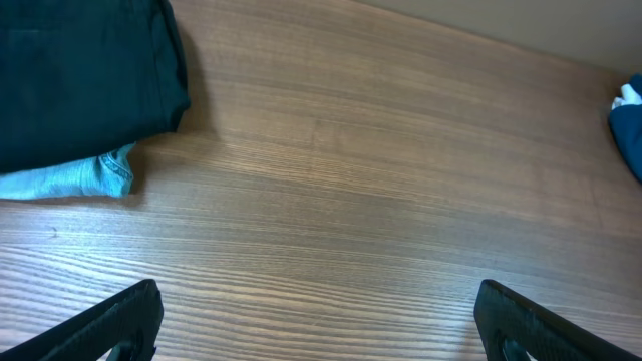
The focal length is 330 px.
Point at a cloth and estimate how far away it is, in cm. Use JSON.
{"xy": [98, 175], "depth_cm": 32.2}
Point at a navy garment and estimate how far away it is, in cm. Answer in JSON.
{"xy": [625, 118], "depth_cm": 60.3}
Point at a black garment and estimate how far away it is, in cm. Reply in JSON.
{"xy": [94, 74], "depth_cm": 32.4}
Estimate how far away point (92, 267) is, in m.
0.324
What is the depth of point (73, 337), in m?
0.063
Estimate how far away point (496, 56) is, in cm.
62.8
